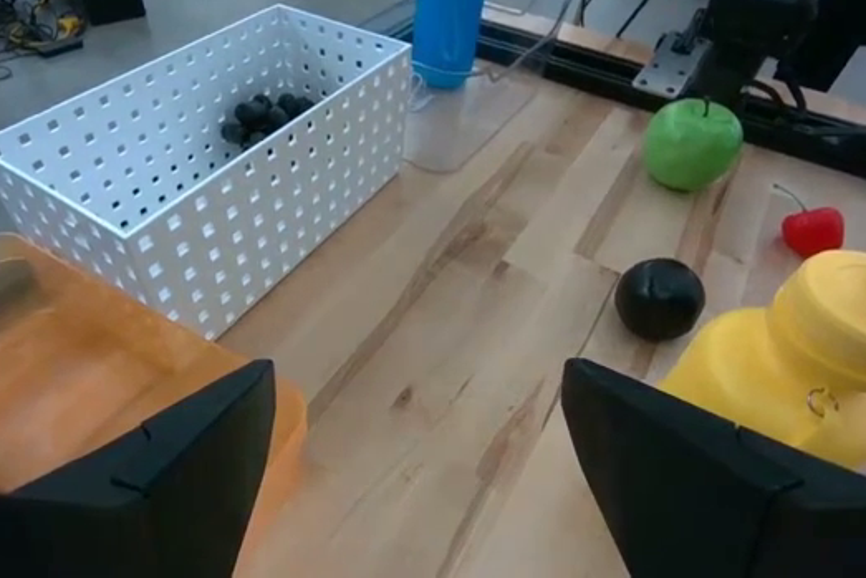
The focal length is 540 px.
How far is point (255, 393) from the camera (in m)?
0.091
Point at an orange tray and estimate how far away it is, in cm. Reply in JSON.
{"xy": [40, 361], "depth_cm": 35.7}
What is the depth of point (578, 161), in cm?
53.9
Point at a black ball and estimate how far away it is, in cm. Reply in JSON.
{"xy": [658, 289], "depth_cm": 36.3}
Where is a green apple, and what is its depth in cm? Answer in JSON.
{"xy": [694, 136], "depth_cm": 46.8}
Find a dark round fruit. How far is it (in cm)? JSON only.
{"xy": [249, 111], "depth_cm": 46.8}
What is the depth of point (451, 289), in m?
0.416
